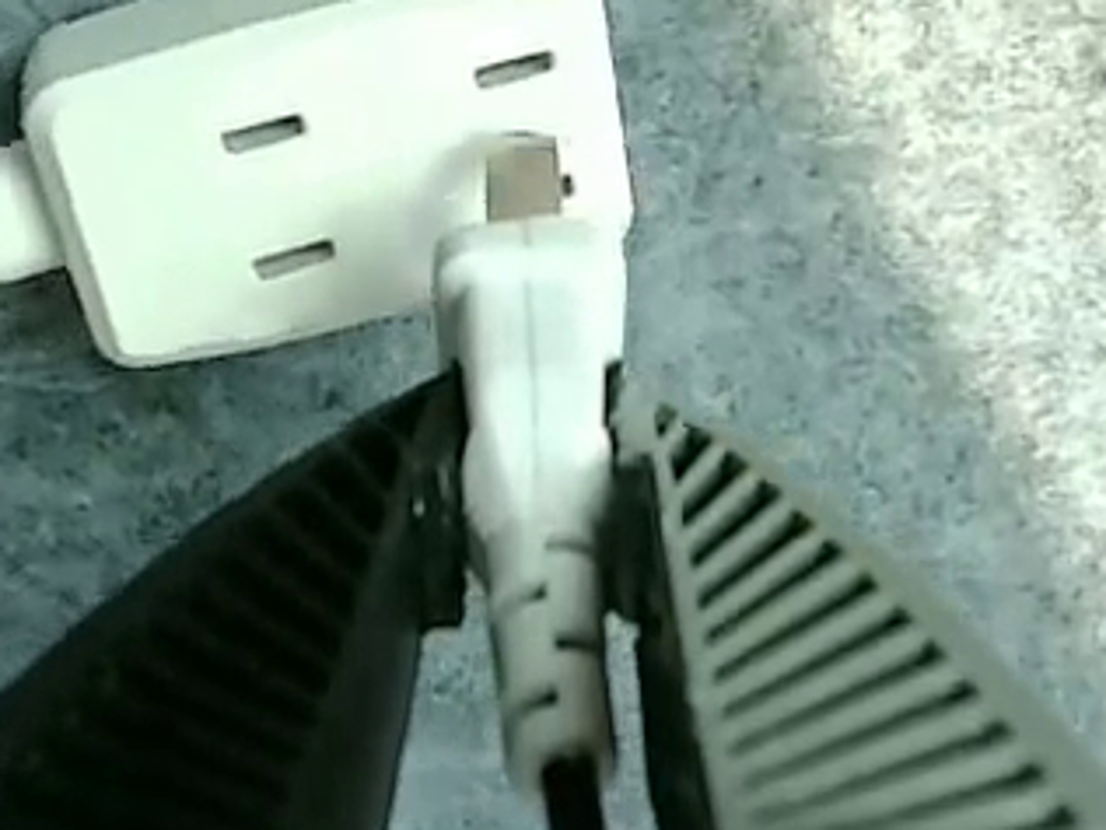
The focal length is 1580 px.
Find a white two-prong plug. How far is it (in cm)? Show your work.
Location: (530, 327)
Edge pixels: (532, 141), (532, 789)
Size in pixels = 789 - 141 = 648 px
Physical size ≈ 5.3 cm
Depth = focal length · physical size / size in pixels = 1580 · 5.3 / 648 = 12.9 cm
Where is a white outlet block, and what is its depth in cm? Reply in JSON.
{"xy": [313, 187], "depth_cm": 13.6}
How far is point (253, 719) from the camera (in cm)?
9.2
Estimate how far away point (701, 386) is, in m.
0.178
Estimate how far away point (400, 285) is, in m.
0.142
